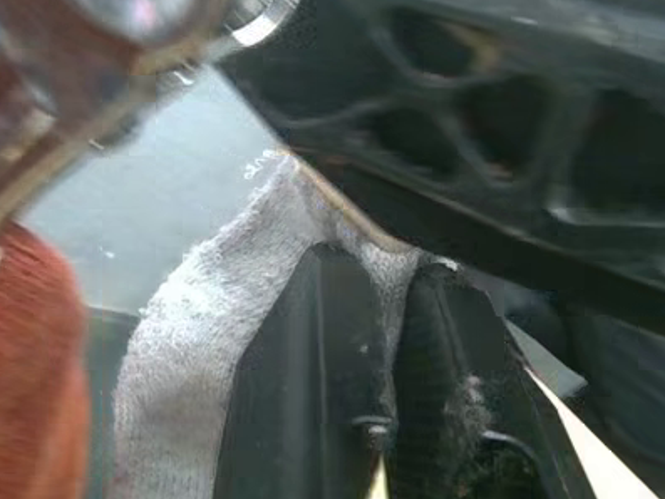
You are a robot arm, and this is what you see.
[INFO] estimated depth of the spot at pixel [168, 402]: 9.8 centimetres
[INFO] the spot at pixel [381, 432] camera distance: 6.4 centimetres
[INFO] straight-line distance the spot at pixel [412, 39] to the light grey sock at pixel [183, 385]: 6.2 centimetres
[INFO] closest to lens, the spot at pixel [221, 494] or the light grey sock at pixel [183, 385]: the spot at pixel [221, 494]
[INFO] camera proximity the spot at pixel [148, 446] vs the spot at pixel [412, 39]: the spot at pixel [412, 39]
[INFO] estimated depth of the spot at pixel [386, 359]: 7.1 centimetres
